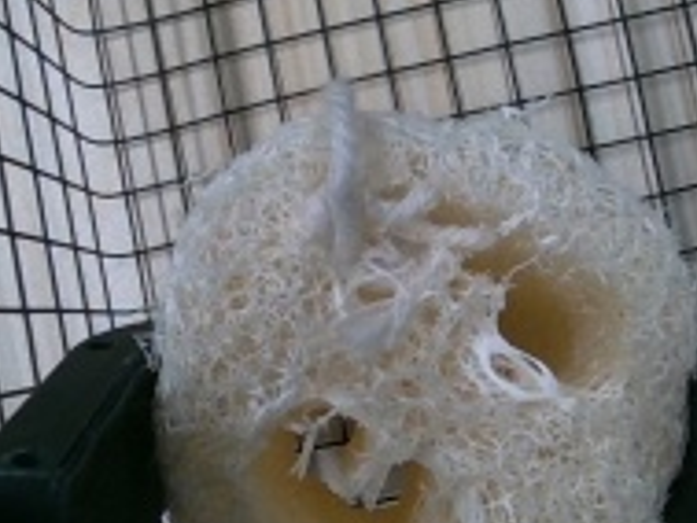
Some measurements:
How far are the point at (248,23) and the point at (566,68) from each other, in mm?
71mm
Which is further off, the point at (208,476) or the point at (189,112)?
The point at (189,112)
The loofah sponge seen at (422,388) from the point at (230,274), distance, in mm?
20mm
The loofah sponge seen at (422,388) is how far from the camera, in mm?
71mm
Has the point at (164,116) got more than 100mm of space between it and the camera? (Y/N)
Y
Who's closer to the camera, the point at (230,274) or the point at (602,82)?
The point at (230,274)
